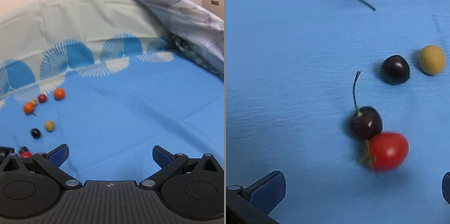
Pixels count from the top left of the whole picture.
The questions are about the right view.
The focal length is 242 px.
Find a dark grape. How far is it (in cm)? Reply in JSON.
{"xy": [395, 69], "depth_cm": 20.1}
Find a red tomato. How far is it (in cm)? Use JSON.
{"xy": [387, 151], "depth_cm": 16.7}
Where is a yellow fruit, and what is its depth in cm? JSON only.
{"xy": [432, 60], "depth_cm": 21.4}
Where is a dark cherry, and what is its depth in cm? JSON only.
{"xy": [366, 123], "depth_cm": 17.7}
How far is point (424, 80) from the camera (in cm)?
22.0
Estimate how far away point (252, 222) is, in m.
0.067
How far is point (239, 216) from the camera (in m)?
0.068
